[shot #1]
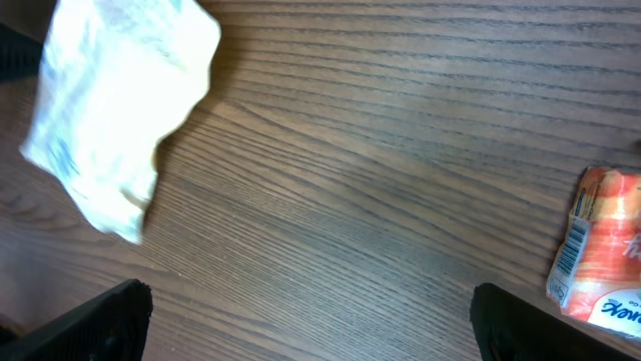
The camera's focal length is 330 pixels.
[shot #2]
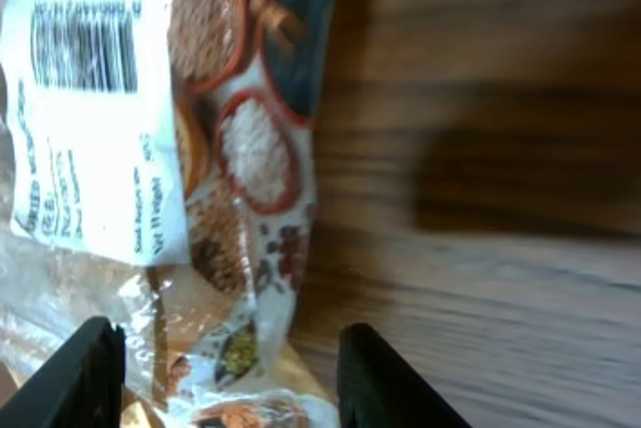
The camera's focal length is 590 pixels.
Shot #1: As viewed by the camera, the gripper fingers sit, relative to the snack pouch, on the left.
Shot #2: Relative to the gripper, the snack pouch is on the left.
